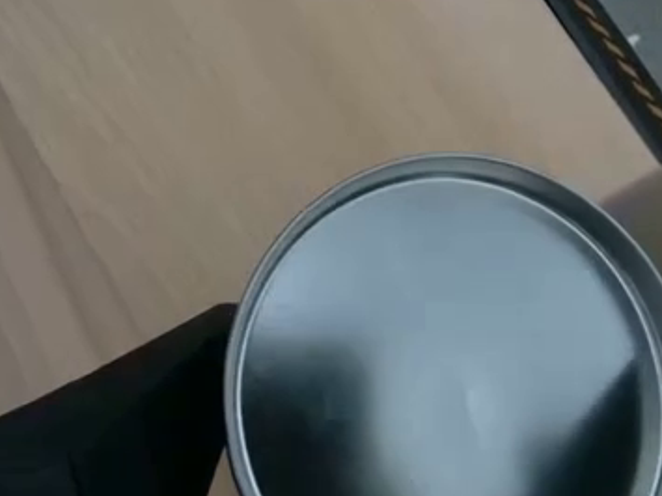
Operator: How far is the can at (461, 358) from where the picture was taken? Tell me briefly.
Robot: The z-distance from the camera to the can at (461, 358) is 86 millimeters.
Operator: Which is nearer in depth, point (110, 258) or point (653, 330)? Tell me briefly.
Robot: Point (110, 258) and point (653, 330) differ in depth, and the closer of them is point (653, 330).
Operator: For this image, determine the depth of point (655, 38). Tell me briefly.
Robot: The camera sees point (655, 38) at a depth of 1374 millimeters.
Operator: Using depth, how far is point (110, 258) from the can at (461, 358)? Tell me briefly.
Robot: Taking depth into account, point (110, 258) and the can at (461, 358) are 121 millimeters apart.
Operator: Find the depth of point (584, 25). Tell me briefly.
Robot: Looking through the camera, point (584, 25) is about 1347 millimeters away.
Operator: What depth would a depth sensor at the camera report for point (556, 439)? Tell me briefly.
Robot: From where the picture was taken, point (556, 439) is about 84 millimeters away.
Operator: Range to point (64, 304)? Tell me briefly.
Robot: Point (64, 304) sits 213 millimeters from the camera.
